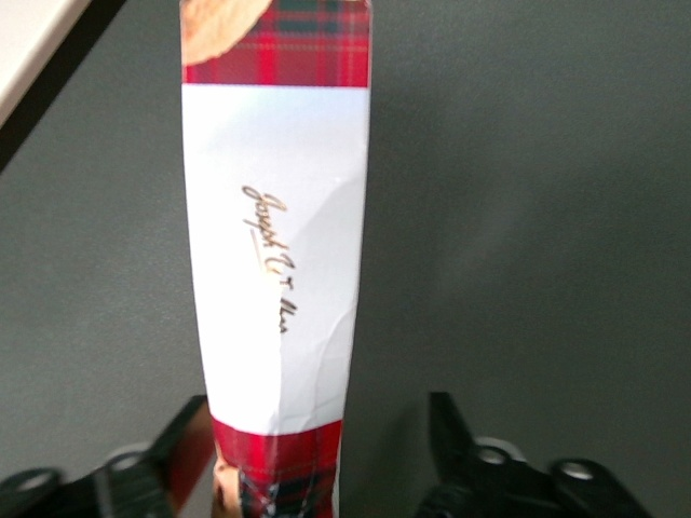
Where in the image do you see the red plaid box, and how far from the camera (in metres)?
(276, 248), 0.079 metres

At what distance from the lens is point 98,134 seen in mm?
162

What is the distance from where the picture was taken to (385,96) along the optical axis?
15.7 cm

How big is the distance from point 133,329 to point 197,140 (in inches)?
4.73

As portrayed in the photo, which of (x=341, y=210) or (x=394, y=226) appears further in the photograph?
(x=394, y=226)

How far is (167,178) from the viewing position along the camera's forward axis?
0.16 m

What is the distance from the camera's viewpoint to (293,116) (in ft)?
0.25

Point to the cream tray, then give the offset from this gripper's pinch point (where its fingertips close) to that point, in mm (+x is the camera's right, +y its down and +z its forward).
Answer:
(23, 43), offset (-108, -134, -9)

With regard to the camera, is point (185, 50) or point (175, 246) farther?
point (175, 246)

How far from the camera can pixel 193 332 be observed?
0.17 meters

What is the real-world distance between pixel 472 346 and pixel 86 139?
0.17 m

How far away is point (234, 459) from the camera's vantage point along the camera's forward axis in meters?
0.09

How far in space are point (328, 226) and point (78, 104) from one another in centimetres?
14.0

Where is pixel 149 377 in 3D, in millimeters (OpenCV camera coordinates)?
(-82, 47, 173)

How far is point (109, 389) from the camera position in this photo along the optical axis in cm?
17.4

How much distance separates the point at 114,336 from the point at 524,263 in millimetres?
167

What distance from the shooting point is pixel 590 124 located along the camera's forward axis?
0.15 metres

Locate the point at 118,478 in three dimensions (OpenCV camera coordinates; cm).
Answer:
(-5.5, 5.1, 10.0)
